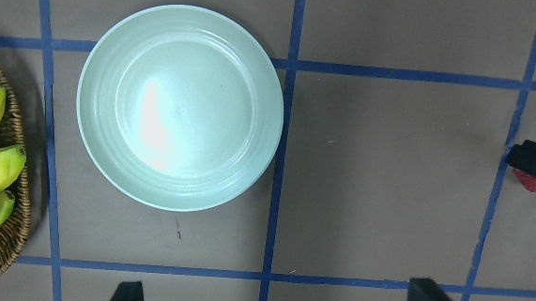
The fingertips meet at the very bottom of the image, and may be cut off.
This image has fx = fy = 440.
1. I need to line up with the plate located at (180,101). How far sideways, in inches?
Approximately 3.2 inches left.
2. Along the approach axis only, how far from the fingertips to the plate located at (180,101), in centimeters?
Approximately 29.6 centimeters.
